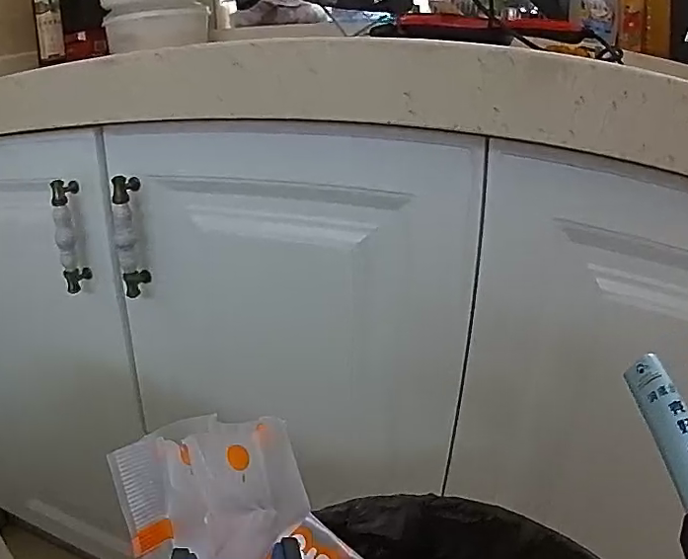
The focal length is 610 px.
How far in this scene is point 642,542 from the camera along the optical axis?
0.458 m

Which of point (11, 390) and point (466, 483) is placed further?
point (11, 390)

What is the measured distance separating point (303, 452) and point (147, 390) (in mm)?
185

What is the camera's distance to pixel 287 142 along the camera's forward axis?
461 millimetres

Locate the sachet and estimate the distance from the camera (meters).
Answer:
(675, 436), 0.160 meters

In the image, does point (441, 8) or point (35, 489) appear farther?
point (441, 8)

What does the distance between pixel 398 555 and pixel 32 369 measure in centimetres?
55.2

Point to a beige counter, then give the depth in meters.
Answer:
(325, 80), 0.411 meters

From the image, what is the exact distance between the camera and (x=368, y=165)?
44.7 cm

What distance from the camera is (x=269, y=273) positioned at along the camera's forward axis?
51.3 cm

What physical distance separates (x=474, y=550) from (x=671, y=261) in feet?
0.793

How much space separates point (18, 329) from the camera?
2.153 feet

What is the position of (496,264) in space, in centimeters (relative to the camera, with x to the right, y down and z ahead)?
(11.2, -1.4, 44.1)

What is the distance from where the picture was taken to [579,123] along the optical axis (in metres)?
0.360

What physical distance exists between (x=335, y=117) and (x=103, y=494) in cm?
58.5

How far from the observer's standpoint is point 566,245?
41.6cm

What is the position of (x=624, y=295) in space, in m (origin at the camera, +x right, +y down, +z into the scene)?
(0.205, 0.002, 0.410)

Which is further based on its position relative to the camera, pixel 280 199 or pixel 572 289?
pixel 280 199

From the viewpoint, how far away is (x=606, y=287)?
41.4 centimetres
